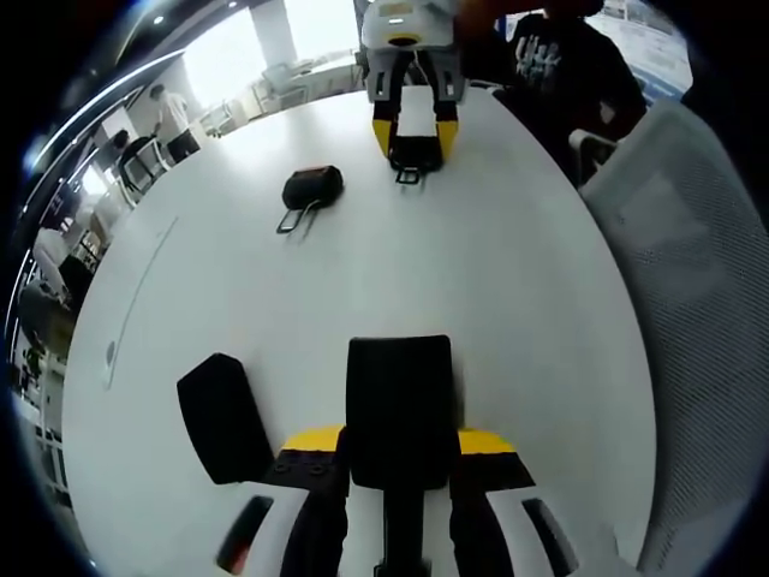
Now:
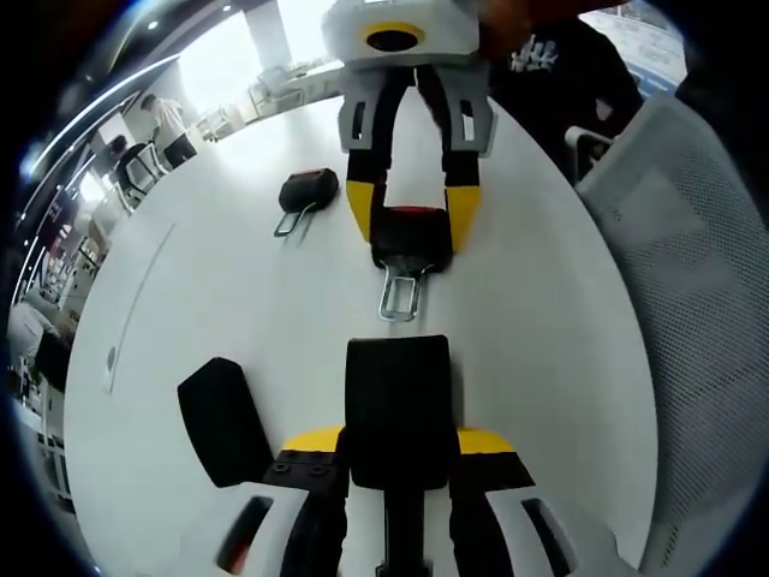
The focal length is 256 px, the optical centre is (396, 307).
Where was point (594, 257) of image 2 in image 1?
[597, 260]
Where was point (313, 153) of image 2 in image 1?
[316, 150]
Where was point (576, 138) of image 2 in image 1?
[579, 141]
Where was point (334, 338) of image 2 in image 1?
[336, 336]
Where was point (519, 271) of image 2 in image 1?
[523, 272]
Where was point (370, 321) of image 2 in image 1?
[372, 320]
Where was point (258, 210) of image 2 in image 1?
[261, 206]
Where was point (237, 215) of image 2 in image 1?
[239, 211]
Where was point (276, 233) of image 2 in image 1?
[279, 230]
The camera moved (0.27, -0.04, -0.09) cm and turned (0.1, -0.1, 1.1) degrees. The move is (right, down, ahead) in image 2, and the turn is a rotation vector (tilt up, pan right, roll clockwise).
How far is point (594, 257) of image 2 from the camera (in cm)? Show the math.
Match in image 1: (597, 260)
Lens distortion: too large to triangulate
Depth by eye ≈ 16.1 cm
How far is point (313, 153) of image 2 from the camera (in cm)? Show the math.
Match in image 1: (316, 150)
Lens distortion: too large to triangulate
Depth by eye ≈ 28.3 cm
